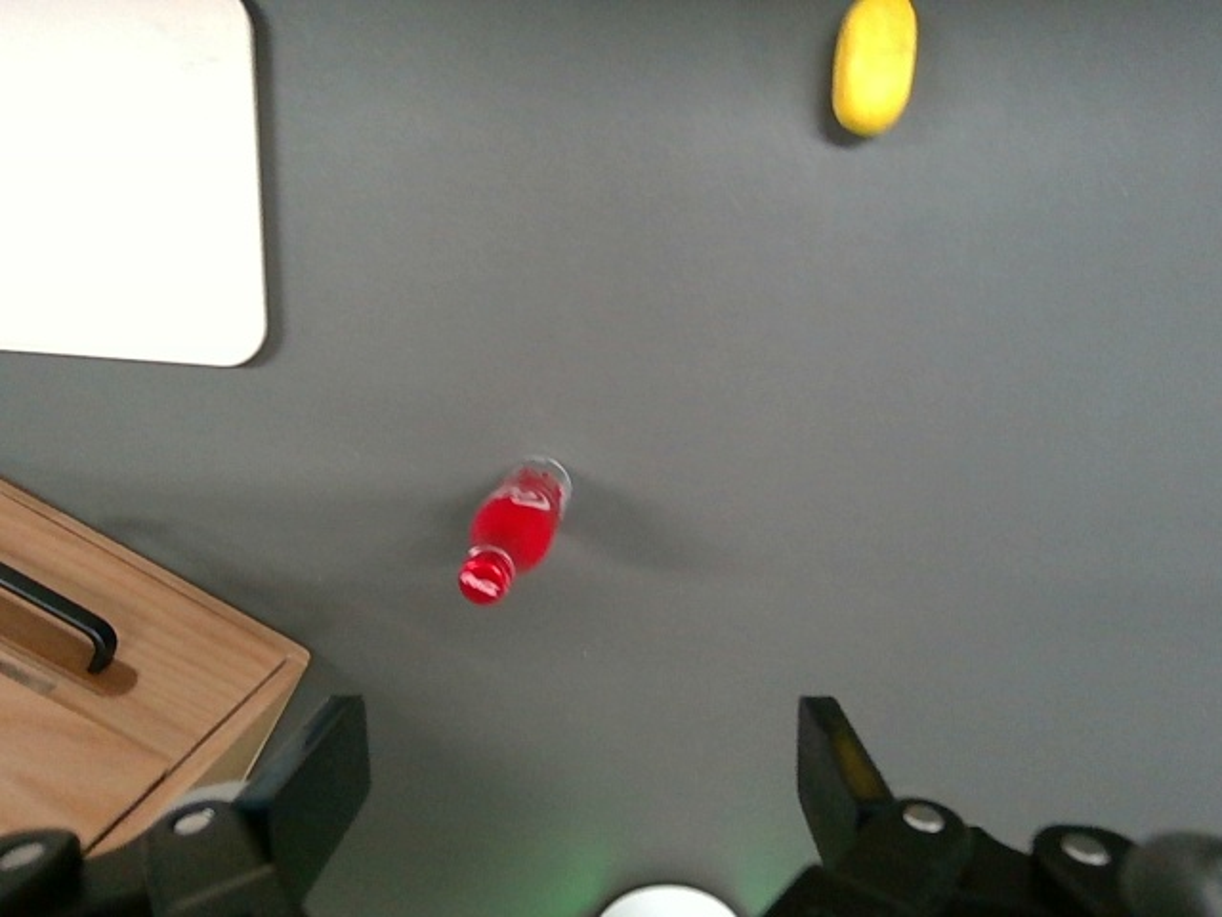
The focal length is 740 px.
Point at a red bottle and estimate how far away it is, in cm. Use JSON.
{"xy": [516, 524], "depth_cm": 46.0}
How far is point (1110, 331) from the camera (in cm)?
54.7
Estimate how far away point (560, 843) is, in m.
0.678
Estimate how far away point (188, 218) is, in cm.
54.3
